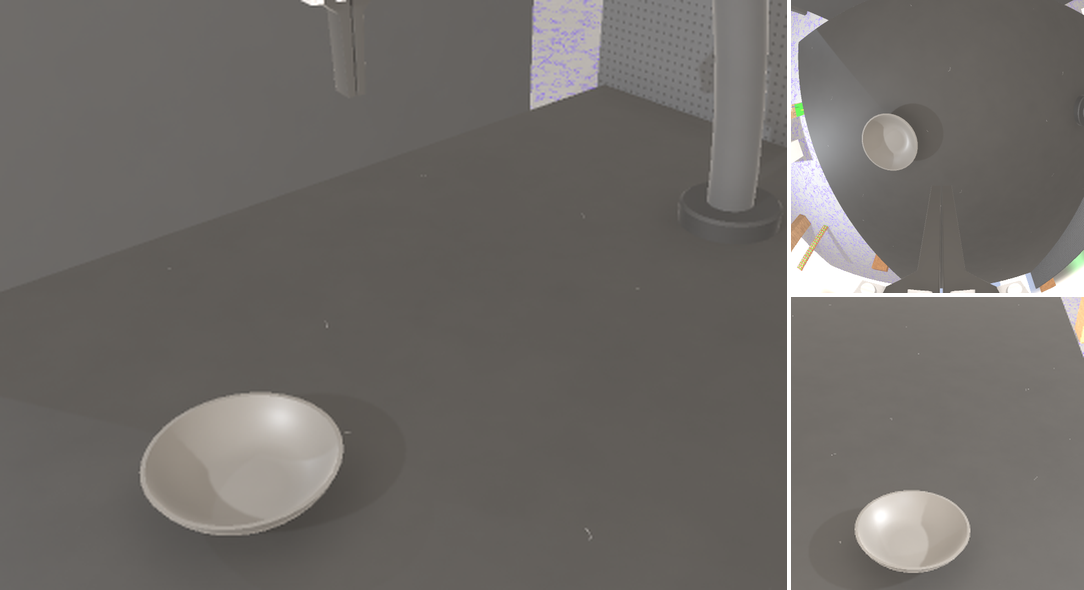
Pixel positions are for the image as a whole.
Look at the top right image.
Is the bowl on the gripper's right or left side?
Left.

